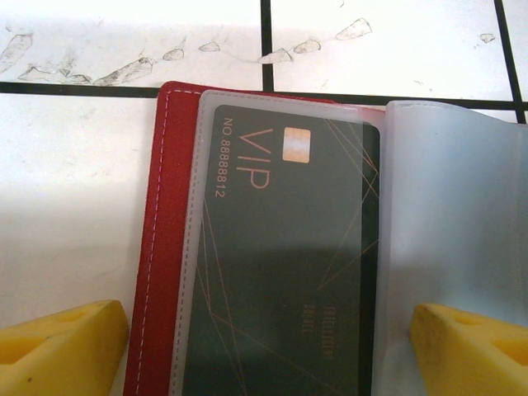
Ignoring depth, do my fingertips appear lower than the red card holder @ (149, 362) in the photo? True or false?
false

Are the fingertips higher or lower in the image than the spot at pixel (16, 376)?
higher

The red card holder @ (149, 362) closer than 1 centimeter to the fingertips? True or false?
false

